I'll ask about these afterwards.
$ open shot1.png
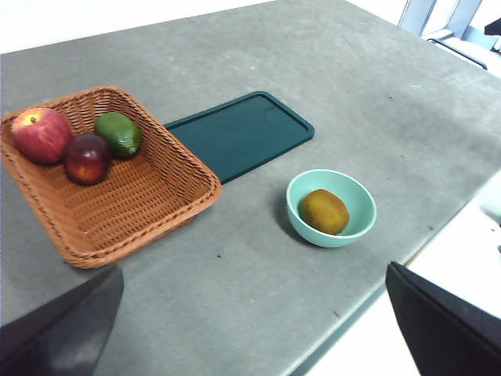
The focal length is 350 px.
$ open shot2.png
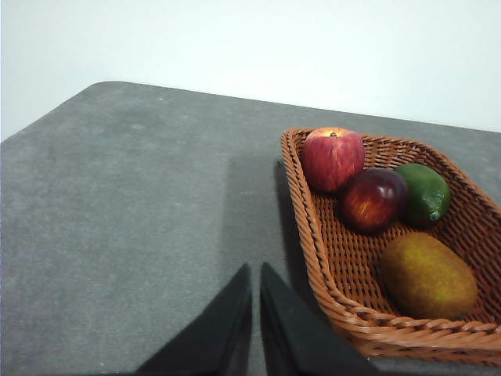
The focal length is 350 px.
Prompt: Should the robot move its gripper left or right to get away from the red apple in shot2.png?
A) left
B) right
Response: A

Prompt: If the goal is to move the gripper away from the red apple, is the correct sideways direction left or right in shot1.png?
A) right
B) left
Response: A

